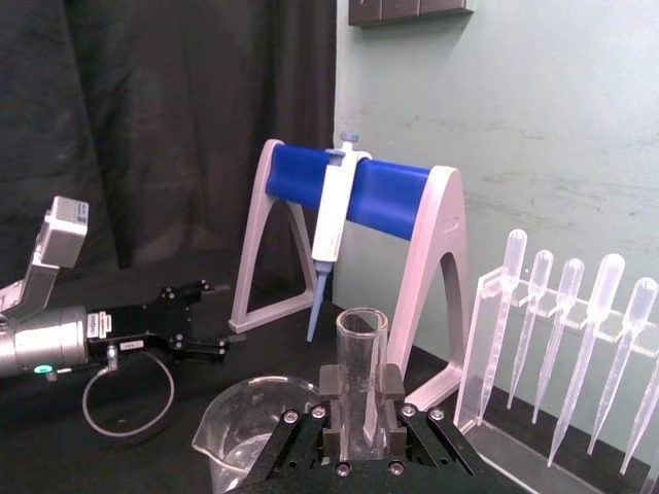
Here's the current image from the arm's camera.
[request] Please tell me the depth of the test tube located at (362, 361) as seen from the camera. (in millimeters)
[reply] approximately 137 millimeters
[request] Is the spot at (102, 341) further away from the camera than the spot at (169, 244)?
[reply] no
[request] Give me the depth of the spot at (182, 227). (in millimeters)
[reply] approximately 880 millimeters
[request] Say whether the spot at (230, 279) is located less than 1200 millimeters from the camera that shot this.
[reply] yes
